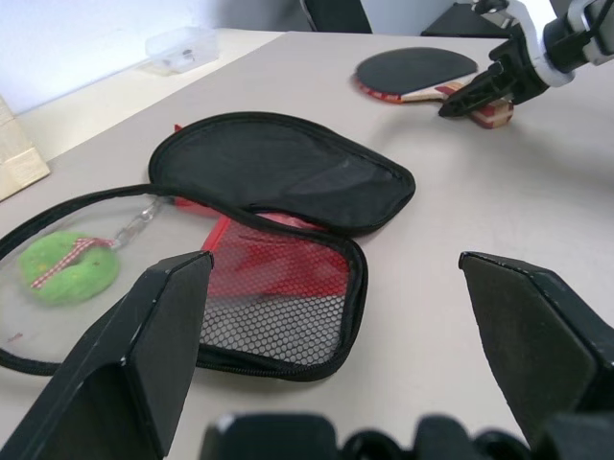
<question>is the camera less than 20 inches away from the single green ball tag seen at (70, 266)
(yes/no)</question>
<answer>Yes</answer>
<question>is the camera less than 9 inches away from the spot at pixel (171, 155)
(yes/no)</question>
<answer>No</answer>
<question>is the camera less than 2.3 inches away from the spot at pixel (476, 287)
(yes/no)</question>
<answer>No</answer>
<question>is the camera less than 15 inches away from the spot at pixel (509, 235)
(yes/no)</question>
<answer>Yes</answer>
<question>is the camera less than 2 inches away from the spot at pixel (177, 383)
(yes/no)</question>
<answer>No</answer>
<question>is the camera less than 3.1 inches away from the spot at pixel (347, 405)
(yes/no)</question>
<answer>No</answer>
<question>what is distance of the spot at pixel (361, 411) to the camera
Answer in a sentence.</question>
<answer>It's 7 inches away.</answer>
<question>Depth estimate for the spot at pixel (269, 278), please. Tell me briefly.</question>
<answer>Looks like 10 inches.</answer>
